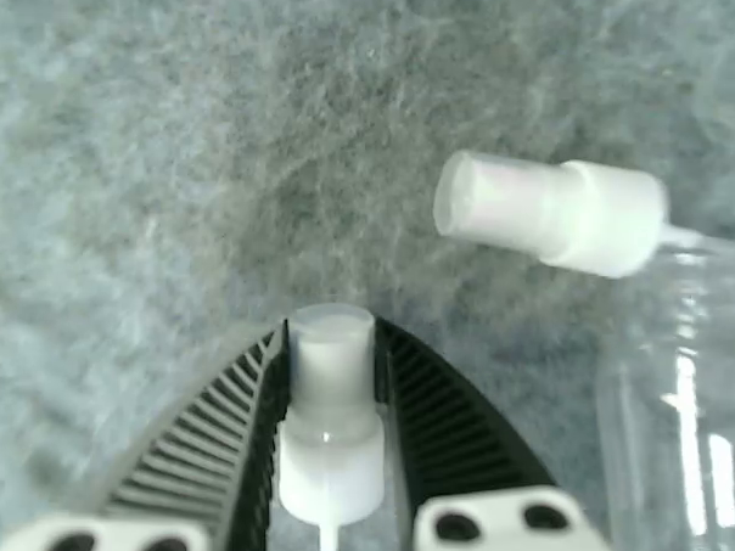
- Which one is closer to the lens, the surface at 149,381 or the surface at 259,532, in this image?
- That would be the surface at 259,532.
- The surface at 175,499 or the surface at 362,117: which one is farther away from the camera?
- Farther: the surface at 362,117
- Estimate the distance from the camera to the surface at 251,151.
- 12.9 centimeters.
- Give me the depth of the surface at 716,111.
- Estimated at 12.6 centimeters.
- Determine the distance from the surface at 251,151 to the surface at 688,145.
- They're about 10.1 centimeters apart.
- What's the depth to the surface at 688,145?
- The depth is 12.8 centimeters.
